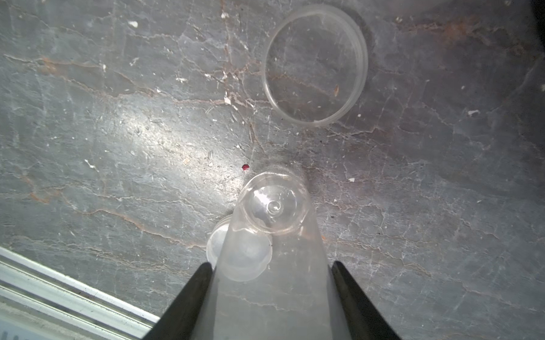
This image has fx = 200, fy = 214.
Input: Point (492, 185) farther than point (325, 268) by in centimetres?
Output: My estimate is 8.8 centimeters.
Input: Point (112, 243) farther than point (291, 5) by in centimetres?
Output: My estimate is 6.2 centimeters.
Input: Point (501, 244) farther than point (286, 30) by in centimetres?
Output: My estimate is 5.7 centimeters.
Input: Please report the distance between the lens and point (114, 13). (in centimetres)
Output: I'd estimate 12.4 centimeters.
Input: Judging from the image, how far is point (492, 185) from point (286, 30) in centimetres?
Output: I'd say 19.7 centimeters.
